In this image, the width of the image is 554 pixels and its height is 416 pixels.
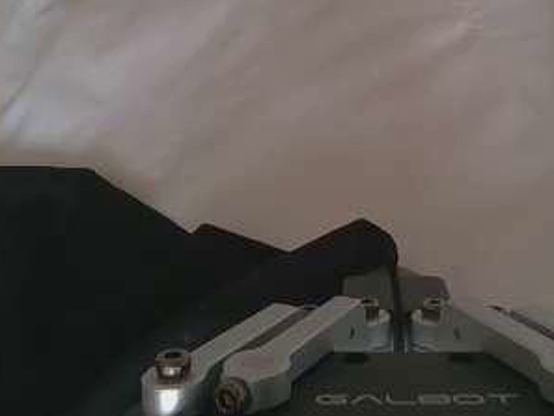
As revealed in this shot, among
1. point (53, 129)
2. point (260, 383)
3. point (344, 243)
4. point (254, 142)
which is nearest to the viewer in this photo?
point (260, 383)

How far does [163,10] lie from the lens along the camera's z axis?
1.294 ft

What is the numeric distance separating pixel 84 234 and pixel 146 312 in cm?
6.2

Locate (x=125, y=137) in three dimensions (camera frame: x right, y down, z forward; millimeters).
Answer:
(-70, -34, 350)

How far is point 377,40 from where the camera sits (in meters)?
0.309

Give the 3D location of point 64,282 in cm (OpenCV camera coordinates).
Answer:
(-8.3, 2.9, 30.4)

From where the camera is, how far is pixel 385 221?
0.251m

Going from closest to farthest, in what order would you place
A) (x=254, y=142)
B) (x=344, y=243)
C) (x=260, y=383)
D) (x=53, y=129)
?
(x=260, y=383)
(x=344, y=243)
(x=254, y=142)
(x=53, y=129)

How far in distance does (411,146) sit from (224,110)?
98mm

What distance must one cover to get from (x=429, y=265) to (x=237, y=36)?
173 millimetres

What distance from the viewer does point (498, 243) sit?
0.733 ft

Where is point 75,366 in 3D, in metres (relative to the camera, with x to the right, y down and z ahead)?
(-0.070, 0.055, 0.273)

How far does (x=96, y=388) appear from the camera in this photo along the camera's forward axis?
0.756ft

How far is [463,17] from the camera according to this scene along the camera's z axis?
0.294 meters

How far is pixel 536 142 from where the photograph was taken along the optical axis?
0.785 feet

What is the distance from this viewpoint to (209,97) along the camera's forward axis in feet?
1.106

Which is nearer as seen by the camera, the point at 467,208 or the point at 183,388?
the point at 183,388

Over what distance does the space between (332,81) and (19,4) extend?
260 millimetres

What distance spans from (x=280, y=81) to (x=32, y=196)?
0.414 ft

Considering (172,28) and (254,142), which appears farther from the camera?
(172,28)

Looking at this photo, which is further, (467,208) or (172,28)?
(172,28)

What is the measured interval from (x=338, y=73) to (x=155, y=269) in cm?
10.9

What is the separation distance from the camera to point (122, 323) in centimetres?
27.6
